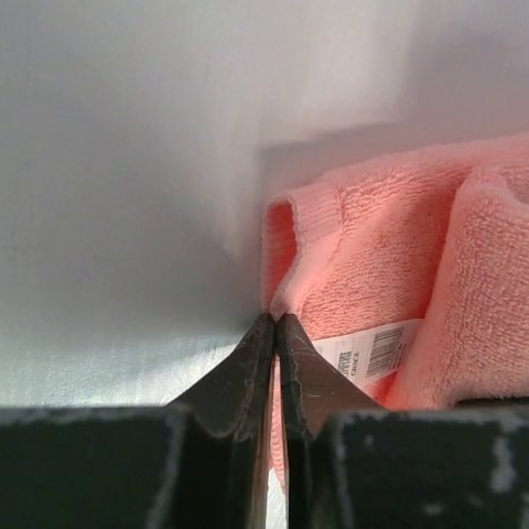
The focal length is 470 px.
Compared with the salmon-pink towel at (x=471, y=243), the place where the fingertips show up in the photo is lower.
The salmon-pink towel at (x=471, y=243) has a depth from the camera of 0.150m.
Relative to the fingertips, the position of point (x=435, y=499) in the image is lower.
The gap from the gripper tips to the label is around 0.043m.
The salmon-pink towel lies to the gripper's right.
